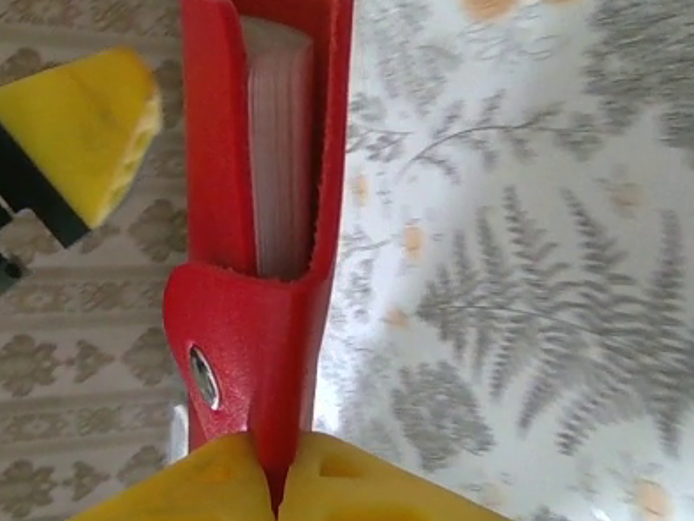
- whats closer to the camera the card holder at (270, 124) or point (453, 219)
Use a full sentence.
- In the comparison between the card holder at (270, 124) and point (453, 219), the closer to the camera is the card holder at (270, 124).
- whats closer to the camera point (501, 421) or point (650, 483)
Use a full sentence.
- In the comparison between point (501, 421) and point (650, 483), the closer to the camera is point (650, 483).
- whats closer to the camera point (564, 155) or point (46, 449)
Use a full sentence.
- In the comparison between point (564, 155) and point (46, 449), the closer to the camera is point (564, 155).
